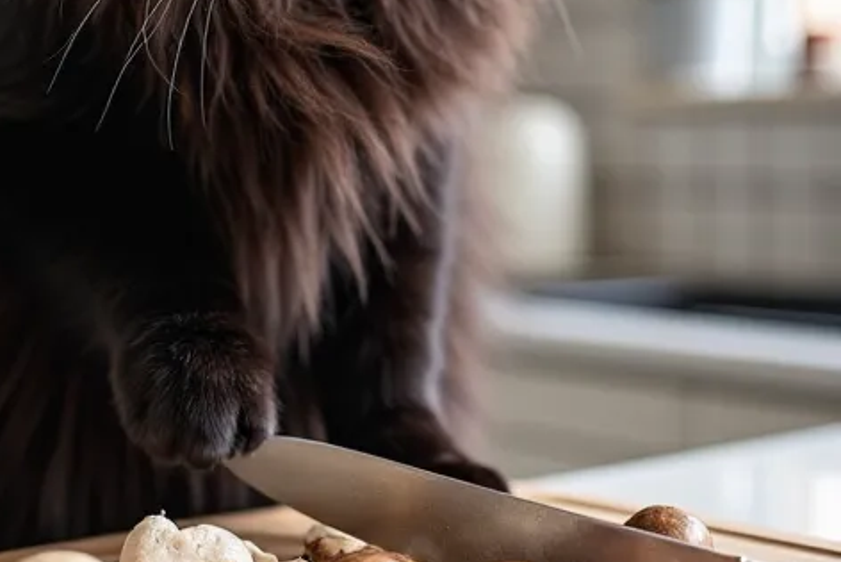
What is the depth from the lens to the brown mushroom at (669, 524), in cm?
85.1
